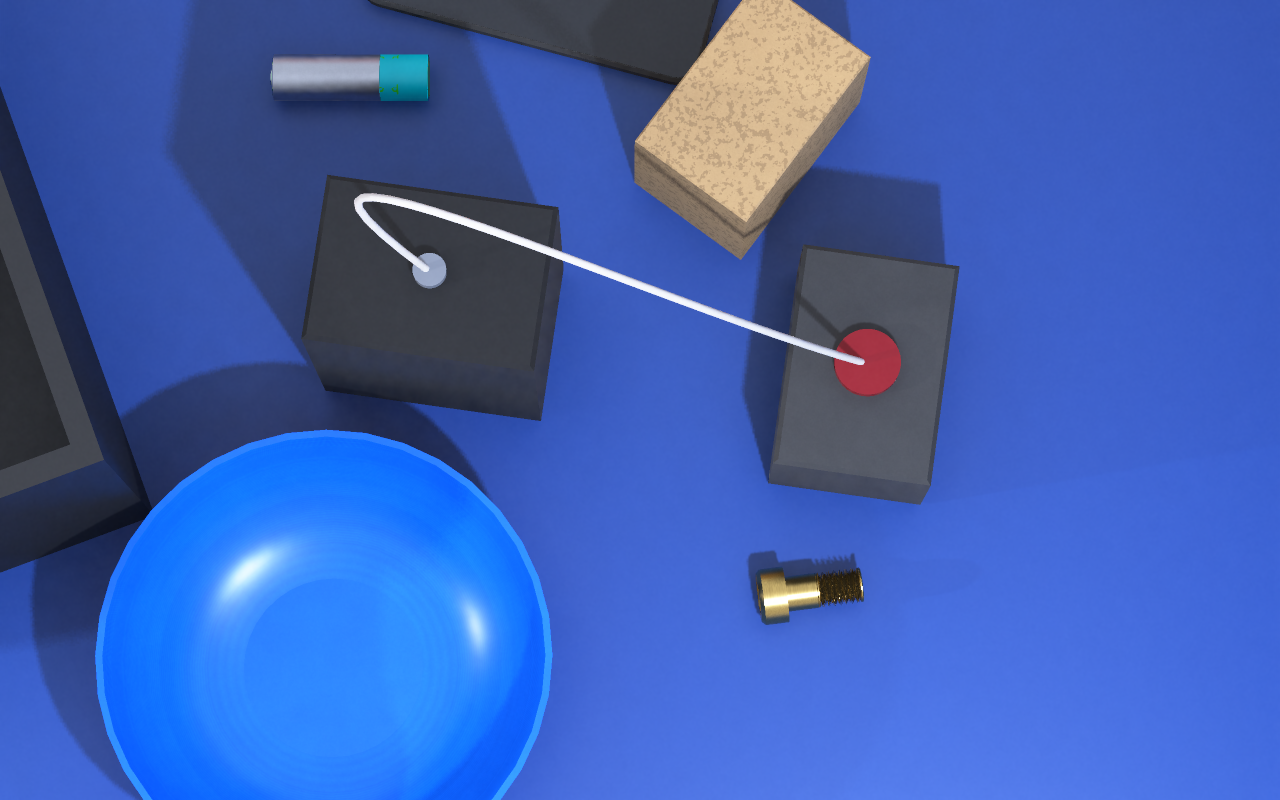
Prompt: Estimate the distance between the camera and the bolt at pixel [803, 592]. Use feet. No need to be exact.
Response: 6

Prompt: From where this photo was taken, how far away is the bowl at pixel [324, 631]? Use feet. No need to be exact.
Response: 6

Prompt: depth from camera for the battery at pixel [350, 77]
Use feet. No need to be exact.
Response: 6

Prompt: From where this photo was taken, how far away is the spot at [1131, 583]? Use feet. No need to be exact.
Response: 6

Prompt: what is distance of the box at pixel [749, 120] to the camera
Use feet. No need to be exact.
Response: 6

